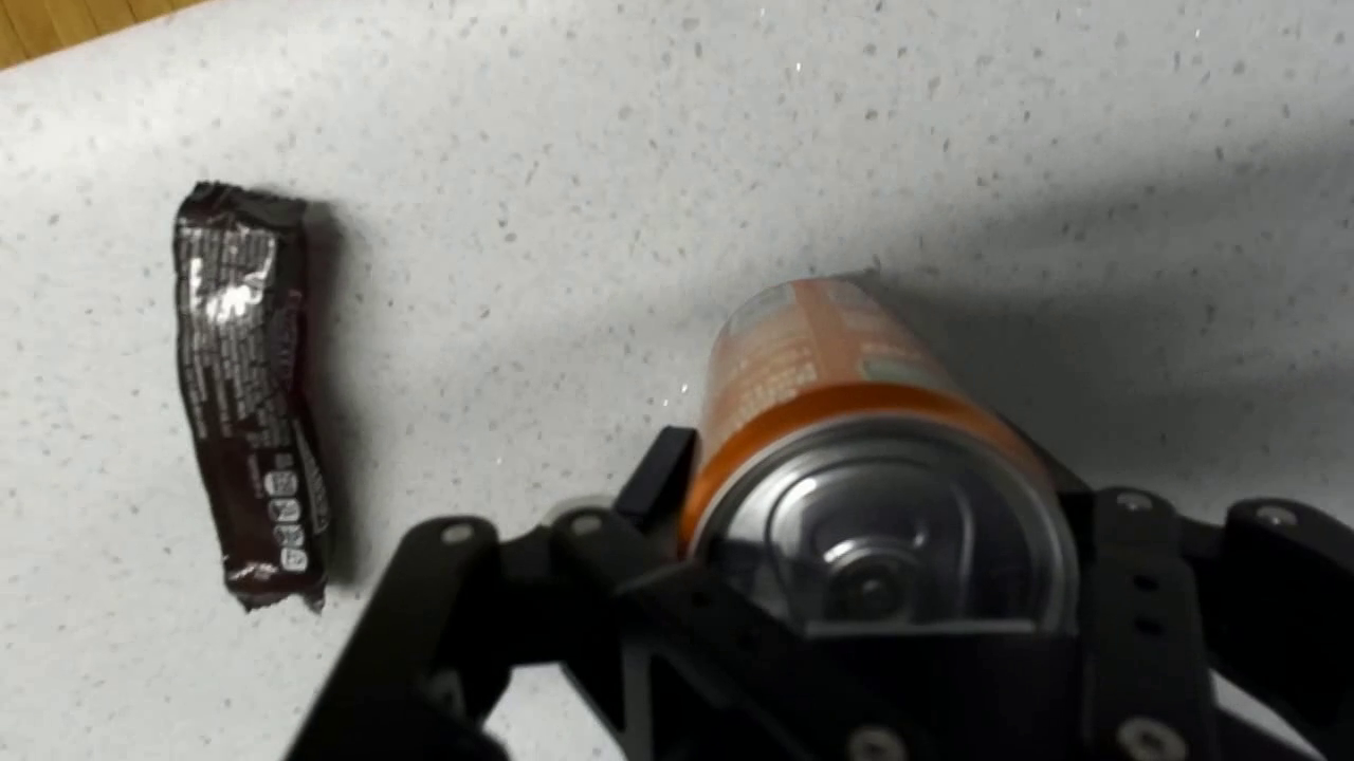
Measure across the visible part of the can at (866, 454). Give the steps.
Real span ~ 5.0 cm
Edge pixels: (698, 456), (1035, 453)
Span in pixels = sqrt((1035 - 698)**2 + (456 - 453)**2) = 337 px
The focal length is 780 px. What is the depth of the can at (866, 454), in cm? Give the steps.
Depth = focal length * real span / span in pixels = 780 * 5.0 / 337 = 11.6 cm
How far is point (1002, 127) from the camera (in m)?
0.20
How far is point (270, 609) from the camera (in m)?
0.25
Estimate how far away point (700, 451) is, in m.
0.13
